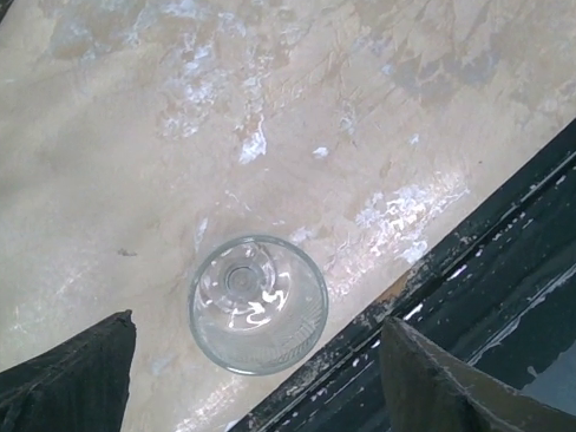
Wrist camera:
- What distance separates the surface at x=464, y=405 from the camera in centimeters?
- The range from the camera to the surface at x=464, y=405 is 8.2 centimeters.
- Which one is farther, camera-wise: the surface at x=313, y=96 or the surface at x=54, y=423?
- Of the two, the surface at x=313, y=96 and the surface at x=54, y=423, the farther is the surface at x=313, y=96.
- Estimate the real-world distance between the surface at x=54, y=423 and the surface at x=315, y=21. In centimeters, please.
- The surface at x=54, y=423 and the surface at x=315, y=21 are 32.4 centimeters apart.
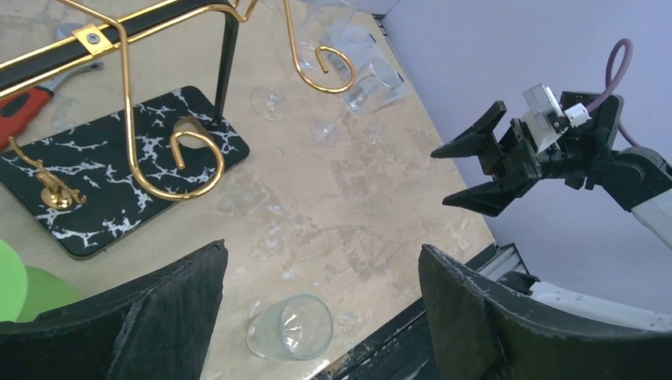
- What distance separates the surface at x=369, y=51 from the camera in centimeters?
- The range from the camera to the surface at x=369, y=51 is 79.5 centimeters.
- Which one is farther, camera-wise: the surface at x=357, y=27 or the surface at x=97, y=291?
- Of the two, the surface at x=357, y=27 and the surface at x=97, y=291, the farther is the surface at x=357, y=27.
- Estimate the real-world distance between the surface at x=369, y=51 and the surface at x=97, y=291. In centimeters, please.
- The surface at x=369, y=51 and the surface at x=97, y=291 are 69.7 centimeters apart.
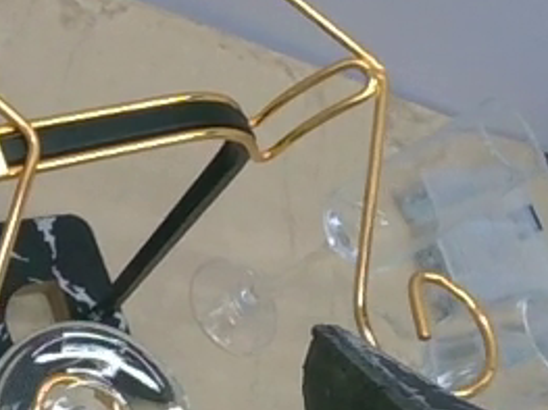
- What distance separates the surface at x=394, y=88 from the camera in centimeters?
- The range from the camera to the surface at x=394, y=88 is 93.0 centimeters.
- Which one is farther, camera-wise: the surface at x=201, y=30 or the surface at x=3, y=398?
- Of the two, the surface at x=201, y=30 and the surface at x=3, y=398, the farther is the surface at x=201, y=30.
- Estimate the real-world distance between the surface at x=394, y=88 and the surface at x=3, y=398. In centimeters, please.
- The surface at x=394, y=88 and the surface at x=3, y=398 are 73.1 centimeters apart.
